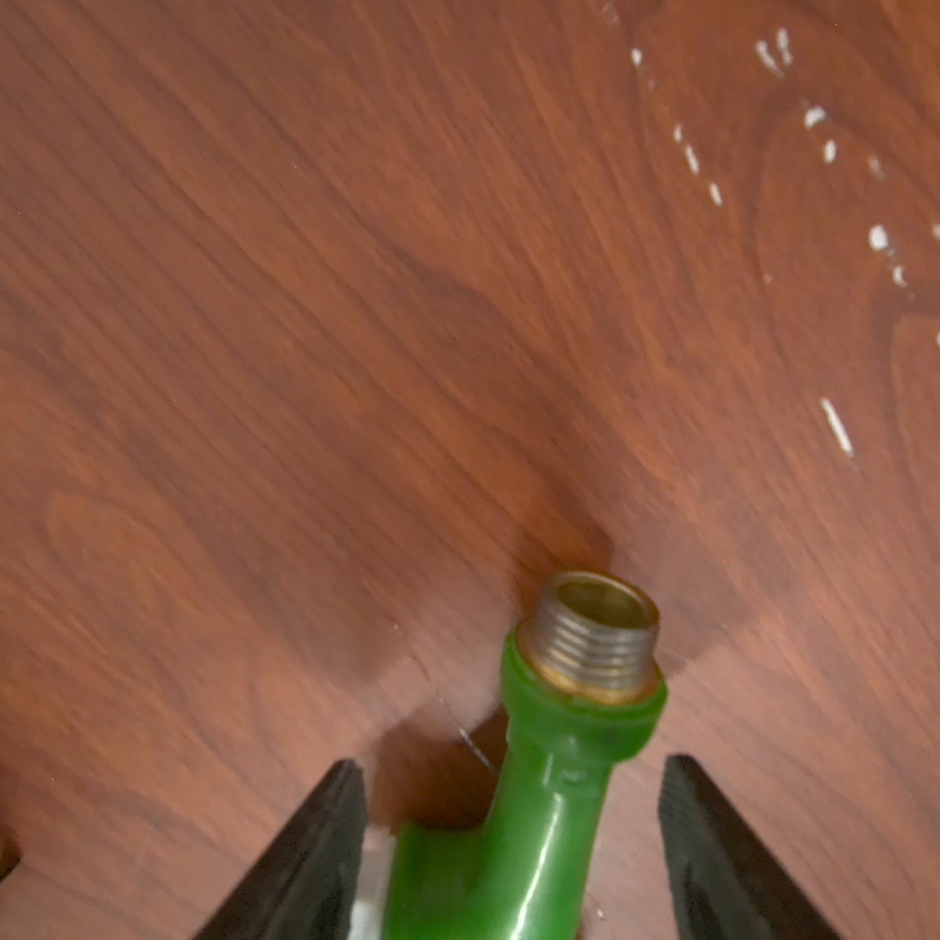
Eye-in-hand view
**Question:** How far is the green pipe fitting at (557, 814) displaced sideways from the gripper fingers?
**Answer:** right by 0.5cm

